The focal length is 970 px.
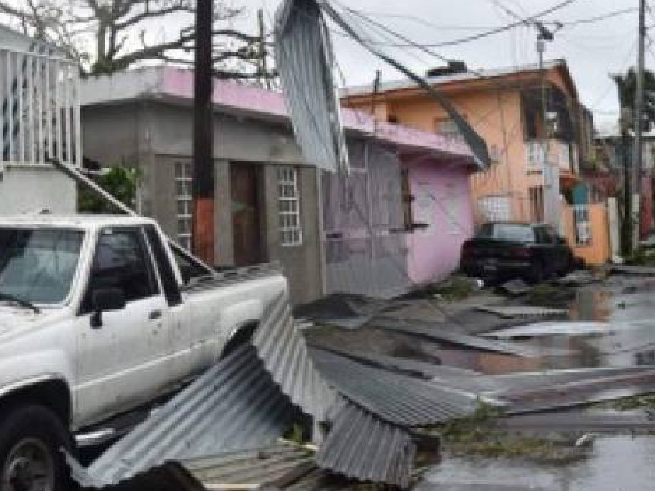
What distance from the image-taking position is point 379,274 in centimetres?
2018

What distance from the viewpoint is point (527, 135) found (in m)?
30.2

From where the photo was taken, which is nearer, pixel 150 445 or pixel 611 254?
pixel 150 445

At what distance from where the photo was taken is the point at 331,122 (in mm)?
10032

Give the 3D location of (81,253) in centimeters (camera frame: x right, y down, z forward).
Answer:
(-158, 6, 612)

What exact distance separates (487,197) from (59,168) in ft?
69.6

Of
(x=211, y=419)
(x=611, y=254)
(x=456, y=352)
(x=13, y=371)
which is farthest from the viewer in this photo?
(x=611, y=254)

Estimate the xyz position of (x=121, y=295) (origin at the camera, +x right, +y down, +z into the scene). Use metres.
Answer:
(-1.28, 0.31, 5.97)

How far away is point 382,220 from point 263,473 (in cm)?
1430

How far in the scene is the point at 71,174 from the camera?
9981 mm

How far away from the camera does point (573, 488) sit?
6486 millimetres

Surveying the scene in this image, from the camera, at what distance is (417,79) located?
10453 millimetres

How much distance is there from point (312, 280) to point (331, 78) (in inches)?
289

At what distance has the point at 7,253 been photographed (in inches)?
244

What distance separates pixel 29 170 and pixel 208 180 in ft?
6.34

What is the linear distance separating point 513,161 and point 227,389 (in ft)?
79.0

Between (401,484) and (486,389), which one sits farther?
(486,389)

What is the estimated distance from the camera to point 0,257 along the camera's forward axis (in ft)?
20.3

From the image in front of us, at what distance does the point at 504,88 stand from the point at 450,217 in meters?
5.88

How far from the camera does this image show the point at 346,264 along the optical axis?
18704mm

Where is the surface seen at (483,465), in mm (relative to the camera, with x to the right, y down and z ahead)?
(1051, 1510, 7114)

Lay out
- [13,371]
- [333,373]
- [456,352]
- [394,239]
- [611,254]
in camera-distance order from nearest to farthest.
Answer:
[13,371], [333,373], [456,352], [394,239], [611,254]

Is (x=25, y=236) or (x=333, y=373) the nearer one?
(x=25, y=236)
